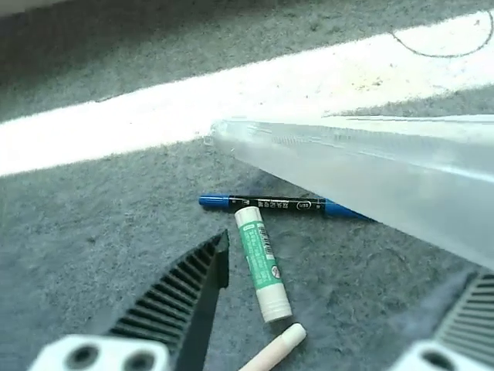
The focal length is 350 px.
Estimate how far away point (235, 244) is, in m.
0.269
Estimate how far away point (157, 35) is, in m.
0.387
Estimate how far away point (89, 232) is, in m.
0.294
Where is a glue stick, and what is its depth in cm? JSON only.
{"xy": [265, 272], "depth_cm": 25.1}
